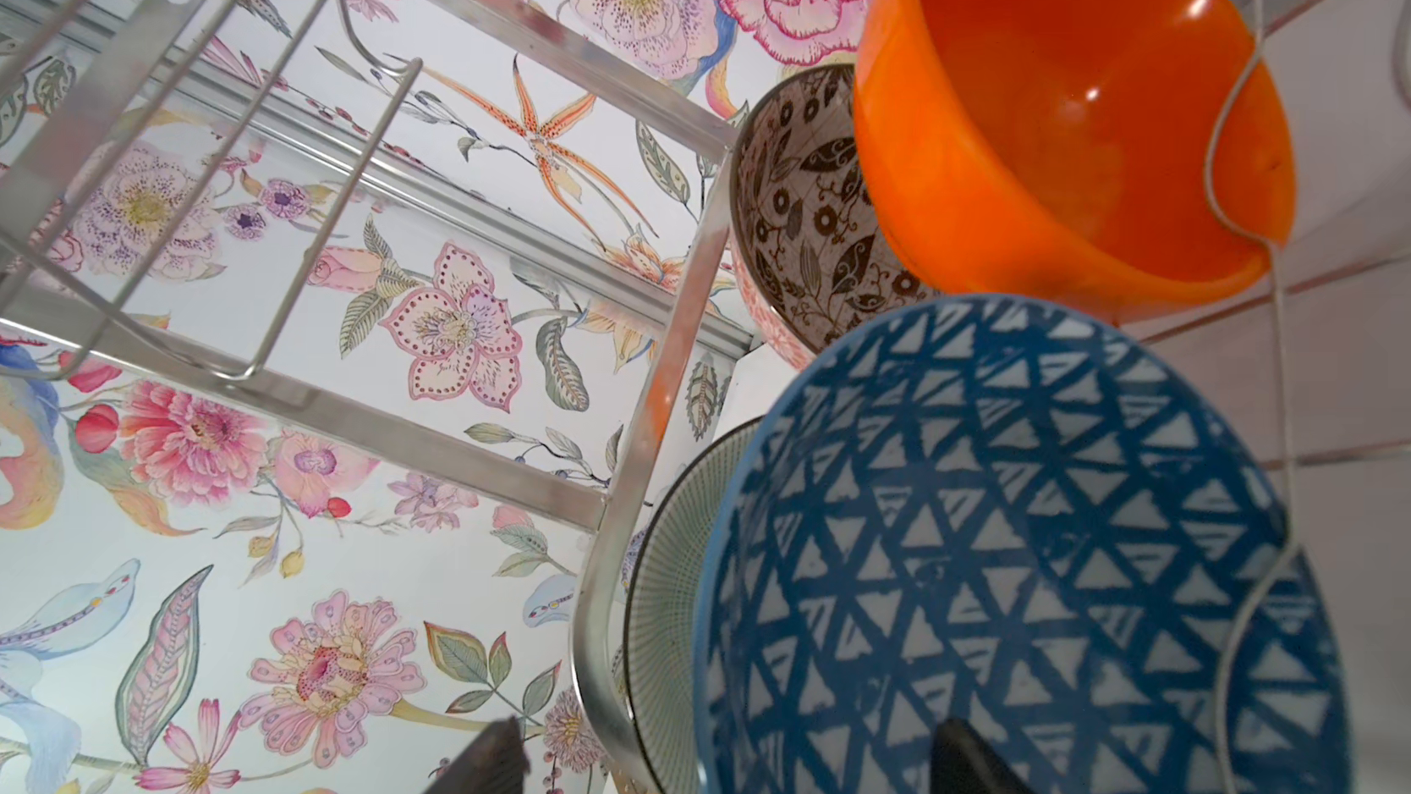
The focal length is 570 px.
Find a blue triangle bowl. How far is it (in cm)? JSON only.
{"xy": [1028, 563], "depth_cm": 13.5}
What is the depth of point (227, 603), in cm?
54.0
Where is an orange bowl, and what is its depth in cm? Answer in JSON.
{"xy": [1072, 106], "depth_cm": 16.6}
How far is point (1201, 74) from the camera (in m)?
0.15
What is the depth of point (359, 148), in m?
0.59
